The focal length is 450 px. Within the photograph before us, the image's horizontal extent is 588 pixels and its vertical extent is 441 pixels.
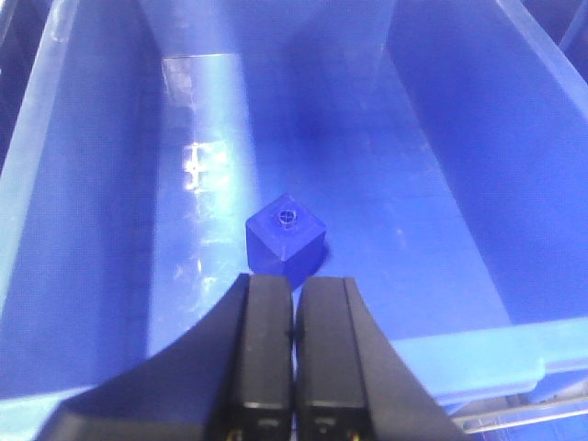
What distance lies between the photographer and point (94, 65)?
0.36 m

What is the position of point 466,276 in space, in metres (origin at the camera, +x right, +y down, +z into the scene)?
(0.156, 0.064, 0.390)

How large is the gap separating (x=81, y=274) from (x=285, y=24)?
39.1cm

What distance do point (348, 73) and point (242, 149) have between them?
0.18 meters

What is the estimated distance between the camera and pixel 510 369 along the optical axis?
7.41 inches

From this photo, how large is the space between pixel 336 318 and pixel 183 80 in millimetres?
490

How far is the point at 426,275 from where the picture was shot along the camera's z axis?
0.39m

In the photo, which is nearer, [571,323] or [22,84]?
[571,323]

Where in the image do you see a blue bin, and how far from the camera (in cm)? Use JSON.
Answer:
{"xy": [82, 210], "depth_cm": 29.7}

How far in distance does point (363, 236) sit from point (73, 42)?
0.910ft

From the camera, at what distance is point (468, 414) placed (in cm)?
30.7

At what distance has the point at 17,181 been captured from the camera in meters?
0.24

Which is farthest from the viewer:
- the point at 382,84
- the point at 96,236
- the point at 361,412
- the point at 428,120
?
the point at 382,84

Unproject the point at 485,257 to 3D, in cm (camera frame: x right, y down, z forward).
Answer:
(17.4, 4.9, 39.4)

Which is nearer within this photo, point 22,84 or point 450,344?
point 450,344

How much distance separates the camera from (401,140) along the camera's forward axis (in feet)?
1.60

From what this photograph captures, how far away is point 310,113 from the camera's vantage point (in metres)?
0.51

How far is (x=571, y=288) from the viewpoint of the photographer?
30.3cm
